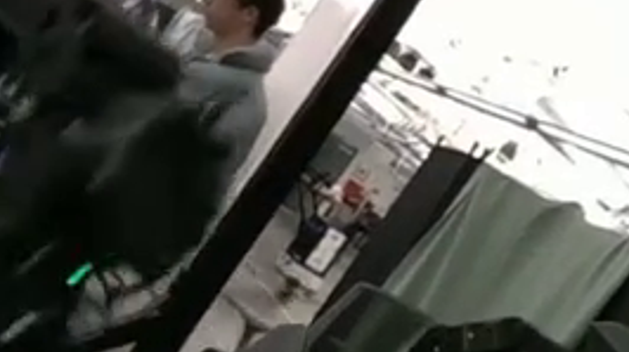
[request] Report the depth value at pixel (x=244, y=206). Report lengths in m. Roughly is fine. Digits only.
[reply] 0.80
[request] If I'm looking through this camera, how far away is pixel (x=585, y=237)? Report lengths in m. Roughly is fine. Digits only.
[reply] 2.67
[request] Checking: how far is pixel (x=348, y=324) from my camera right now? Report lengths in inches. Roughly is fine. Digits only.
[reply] 109
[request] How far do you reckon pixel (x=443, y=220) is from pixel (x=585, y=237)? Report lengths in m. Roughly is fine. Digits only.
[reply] 0.61
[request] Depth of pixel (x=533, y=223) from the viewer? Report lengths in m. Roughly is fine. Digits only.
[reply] 2.98
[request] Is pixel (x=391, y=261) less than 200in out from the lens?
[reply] Yep.
